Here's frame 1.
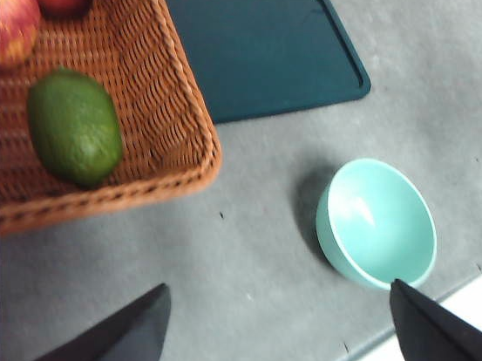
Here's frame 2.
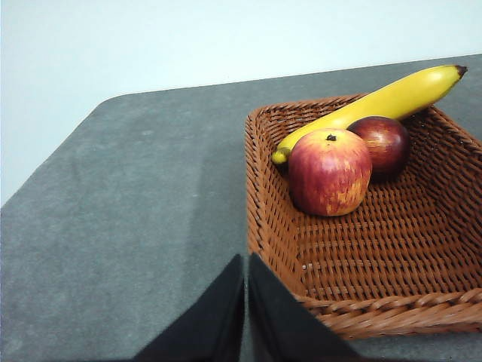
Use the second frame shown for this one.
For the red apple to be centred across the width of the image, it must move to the left.
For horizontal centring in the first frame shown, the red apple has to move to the right.
